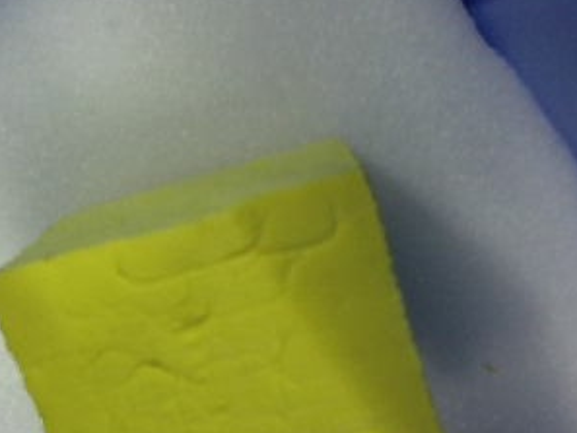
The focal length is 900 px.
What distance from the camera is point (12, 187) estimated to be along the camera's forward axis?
0.19m

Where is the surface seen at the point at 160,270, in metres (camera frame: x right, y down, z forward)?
(-0.019, 0.008, 0.133)

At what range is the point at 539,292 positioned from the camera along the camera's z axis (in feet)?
0.64

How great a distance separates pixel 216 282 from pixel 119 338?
0.02 metres

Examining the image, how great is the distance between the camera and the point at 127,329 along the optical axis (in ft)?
0.44

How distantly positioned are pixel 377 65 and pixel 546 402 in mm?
80

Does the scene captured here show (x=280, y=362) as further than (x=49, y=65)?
No

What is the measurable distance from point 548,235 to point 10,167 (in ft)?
0.38

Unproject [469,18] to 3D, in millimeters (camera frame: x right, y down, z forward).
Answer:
(36, -40, 186)

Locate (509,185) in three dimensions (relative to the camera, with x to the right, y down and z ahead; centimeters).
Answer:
(4.5, -0.7, 19.2)

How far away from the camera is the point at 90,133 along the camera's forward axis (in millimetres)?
189

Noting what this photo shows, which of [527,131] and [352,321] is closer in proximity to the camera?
[352,321]

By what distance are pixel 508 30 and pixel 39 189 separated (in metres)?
0.10

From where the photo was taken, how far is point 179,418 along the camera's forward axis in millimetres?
136

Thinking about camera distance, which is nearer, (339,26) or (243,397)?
(243,397)

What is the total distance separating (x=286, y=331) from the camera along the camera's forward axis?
0.14 metres

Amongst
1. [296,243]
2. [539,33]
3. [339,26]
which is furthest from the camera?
[339,26]

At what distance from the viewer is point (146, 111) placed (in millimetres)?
189

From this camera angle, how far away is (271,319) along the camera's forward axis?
0.13m

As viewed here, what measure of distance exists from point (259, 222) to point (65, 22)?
0.08 metres

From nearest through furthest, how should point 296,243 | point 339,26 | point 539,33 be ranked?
1. point 296,243
2. point 539,33
3. point 339,26

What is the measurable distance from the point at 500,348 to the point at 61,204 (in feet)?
0.32

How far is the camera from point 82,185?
191 millimetres
